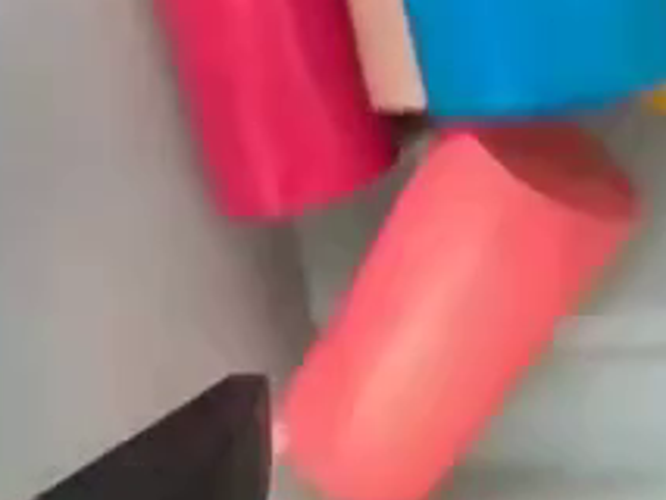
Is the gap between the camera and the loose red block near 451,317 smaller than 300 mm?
yes

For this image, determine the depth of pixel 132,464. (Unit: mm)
It's roughly 84 mm from the lens.

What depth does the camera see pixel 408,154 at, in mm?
Approximately 159 mm.

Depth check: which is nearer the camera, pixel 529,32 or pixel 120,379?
Pixel 529,32 is closer to the camera.

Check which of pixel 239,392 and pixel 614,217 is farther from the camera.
My answer is pixel 614,217.

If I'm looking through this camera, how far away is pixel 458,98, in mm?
It's roughly 115 mm from the lens.

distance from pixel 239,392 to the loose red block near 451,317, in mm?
Straight line: 44 mm.

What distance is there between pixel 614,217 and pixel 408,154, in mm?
Best guess: 38 mm.

